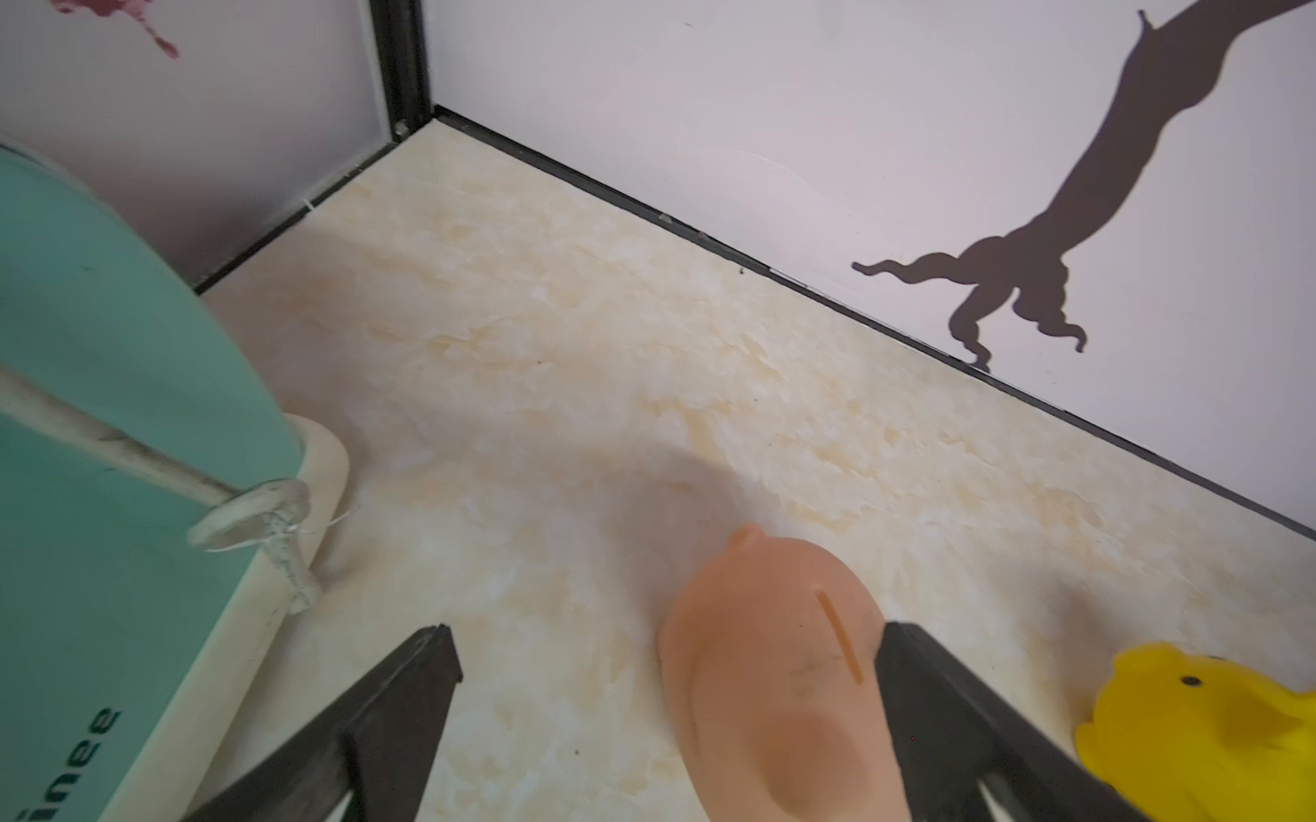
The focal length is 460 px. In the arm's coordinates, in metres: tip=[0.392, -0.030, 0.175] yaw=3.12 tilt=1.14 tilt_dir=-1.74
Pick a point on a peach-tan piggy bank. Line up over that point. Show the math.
Peach-tan piggy bank: at (775, 683)
Where the gripper would land: (559, 716)
Offset right in the image ≈ 0.064 m
Offset up in the image ≈ 0.004 m
Image right, in the arm's axes = (cos(yaw), sin(yaw)) = (cos(3.12), sin(3.12)) = (-1.000, 0.022)
Image up, in the arm's axes = (-sin(yaw), cos(yaw)) = (-0.022, -1.000)
Move = offset right · image right + offset up · image up = 0.064 · (-1.000, 0.022) + 0.004 · (-0.022, -1.000) = (-0.064, -0.003) m
Goal = tip + move = (0.392, -0.030) + (-0.064, -0.003) = (0.328, -0.033) m
Distance to move = √((-0.064)² + (-0.003)²) = 0.064 m
Lined up before the move (within 0.02 m)? 0.064 ≥ 0.02, so no
